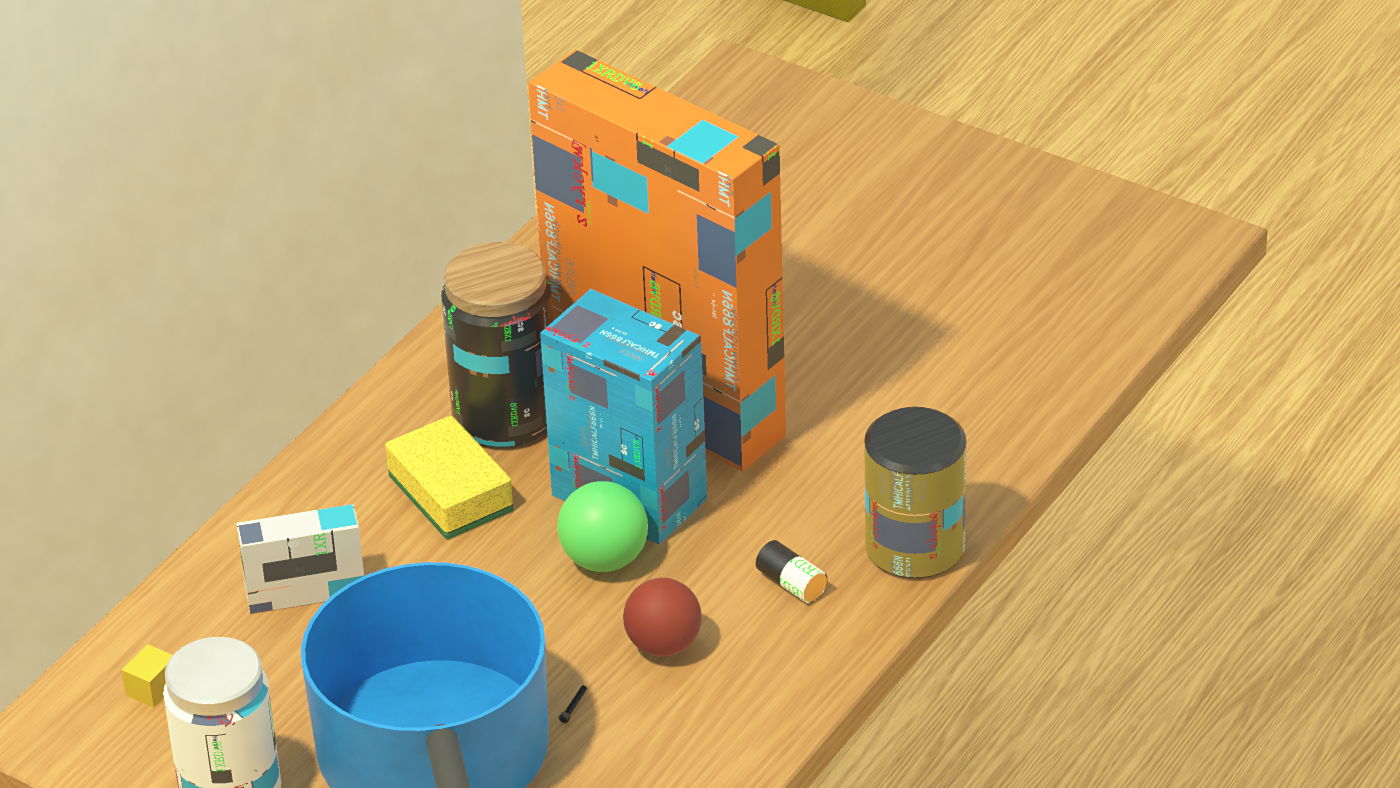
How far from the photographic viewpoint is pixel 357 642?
3051 mm

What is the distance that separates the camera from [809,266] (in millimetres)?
3432

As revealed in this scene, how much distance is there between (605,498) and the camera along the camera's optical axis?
312.5 centimetres

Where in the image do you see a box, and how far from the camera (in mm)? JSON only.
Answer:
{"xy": [668, 232], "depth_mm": 3146}

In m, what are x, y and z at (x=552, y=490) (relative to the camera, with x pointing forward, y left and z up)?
(3.225, 0.111, -0.073)

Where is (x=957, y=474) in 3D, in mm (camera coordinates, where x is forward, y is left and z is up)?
(3095, -186, -58)

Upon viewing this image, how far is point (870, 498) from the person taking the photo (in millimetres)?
3118

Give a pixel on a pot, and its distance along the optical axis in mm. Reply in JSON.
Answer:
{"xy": [427, 681], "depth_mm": 3073}

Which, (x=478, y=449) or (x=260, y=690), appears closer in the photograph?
(x=260, y=690)

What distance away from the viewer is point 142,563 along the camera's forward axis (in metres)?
3.587

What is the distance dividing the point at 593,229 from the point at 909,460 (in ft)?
1.027

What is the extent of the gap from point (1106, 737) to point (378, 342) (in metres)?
0.966

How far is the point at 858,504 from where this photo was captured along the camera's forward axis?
3.211m

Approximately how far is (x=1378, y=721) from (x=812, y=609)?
1372 millimetres

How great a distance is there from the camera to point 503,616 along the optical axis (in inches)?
119.61

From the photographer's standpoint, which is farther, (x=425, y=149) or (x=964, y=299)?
(x=425, y=149)

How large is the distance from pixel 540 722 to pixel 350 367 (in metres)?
0.850

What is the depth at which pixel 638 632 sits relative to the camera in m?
3.061

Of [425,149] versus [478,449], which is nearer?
[478,449]
